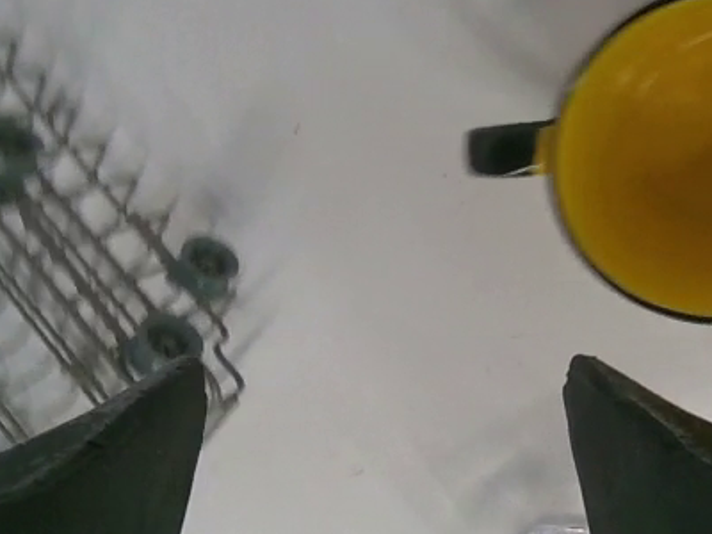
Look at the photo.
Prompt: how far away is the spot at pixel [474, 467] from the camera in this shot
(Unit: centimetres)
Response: 34.1 cm.

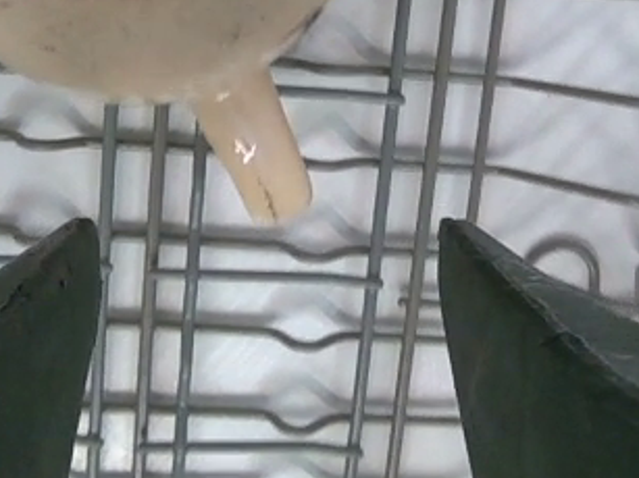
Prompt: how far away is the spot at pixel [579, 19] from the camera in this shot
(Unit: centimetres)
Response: 25.1 cm.

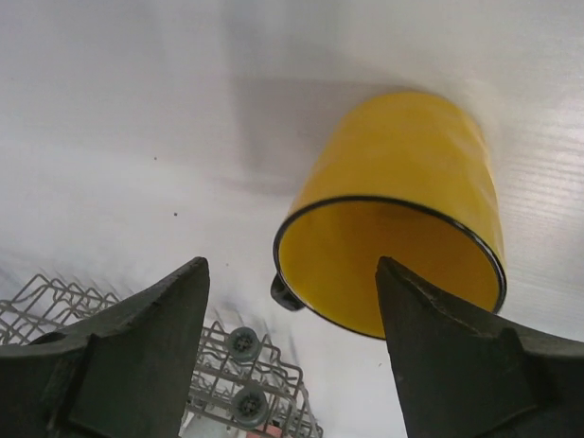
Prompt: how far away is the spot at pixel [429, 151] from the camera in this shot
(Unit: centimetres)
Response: 13.4 cm.

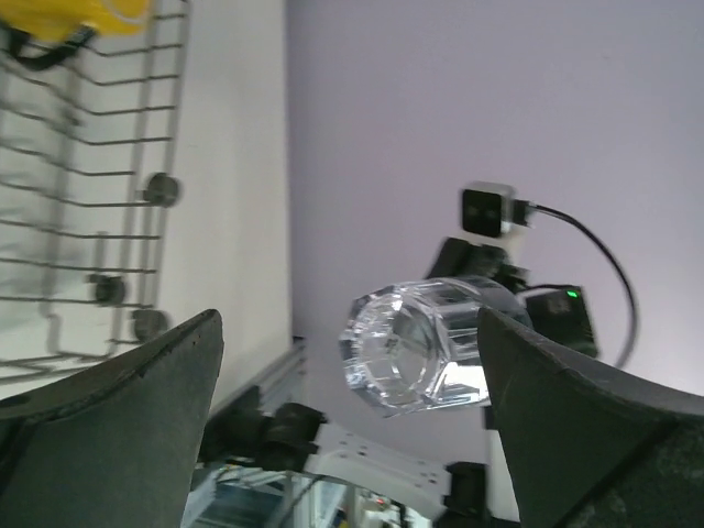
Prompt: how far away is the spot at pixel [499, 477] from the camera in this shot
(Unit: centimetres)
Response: 50.9 cm.

